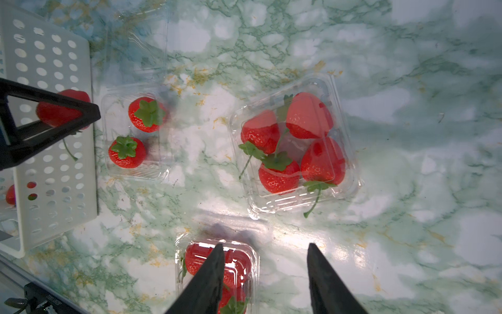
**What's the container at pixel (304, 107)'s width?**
4.8 inches.

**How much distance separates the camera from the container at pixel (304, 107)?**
5.9 inches.

